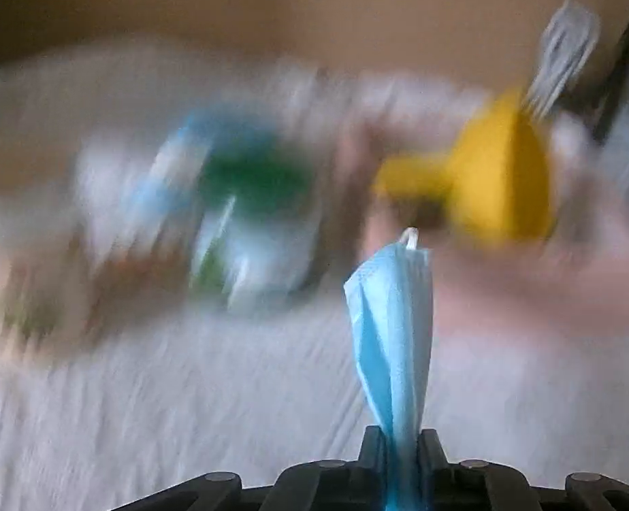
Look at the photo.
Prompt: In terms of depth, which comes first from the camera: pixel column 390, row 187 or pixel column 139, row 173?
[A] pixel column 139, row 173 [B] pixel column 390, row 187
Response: B

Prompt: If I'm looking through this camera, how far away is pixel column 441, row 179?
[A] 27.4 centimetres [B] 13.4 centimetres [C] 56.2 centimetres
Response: A

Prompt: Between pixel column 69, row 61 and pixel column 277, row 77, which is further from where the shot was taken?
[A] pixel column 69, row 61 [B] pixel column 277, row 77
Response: B

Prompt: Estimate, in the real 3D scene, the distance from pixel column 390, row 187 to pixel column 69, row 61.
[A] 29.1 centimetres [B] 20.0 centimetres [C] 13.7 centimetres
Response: A

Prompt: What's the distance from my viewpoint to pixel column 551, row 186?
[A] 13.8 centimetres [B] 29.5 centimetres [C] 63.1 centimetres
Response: B

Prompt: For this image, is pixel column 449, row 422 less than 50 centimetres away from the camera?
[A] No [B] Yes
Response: B

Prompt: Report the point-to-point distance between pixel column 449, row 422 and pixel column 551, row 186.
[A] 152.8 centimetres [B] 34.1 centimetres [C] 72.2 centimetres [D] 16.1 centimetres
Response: D

